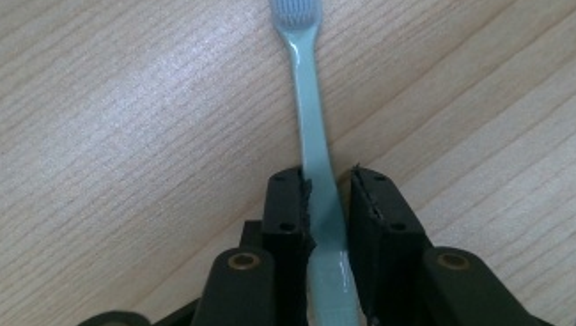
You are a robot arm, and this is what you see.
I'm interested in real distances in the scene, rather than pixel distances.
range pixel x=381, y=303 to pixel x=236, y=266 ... 3 centimetres.
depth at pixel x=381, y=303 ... 8 centimetres.
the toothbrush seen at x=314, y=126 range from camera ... 10 centimetres.
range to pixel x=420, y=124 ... 11 centimetres.
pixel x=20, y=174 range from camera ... 11 centimetres.
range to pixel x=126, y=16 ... 10 centimetres.
